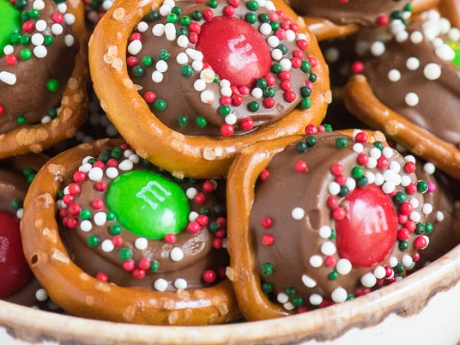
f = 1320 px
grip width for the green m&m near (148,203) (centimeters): 1.3
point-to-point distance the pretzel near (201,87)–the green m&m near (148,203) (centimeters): 1.9
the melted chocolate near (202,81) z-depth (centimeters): 20.1
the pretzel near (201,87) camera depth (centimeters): 20.1
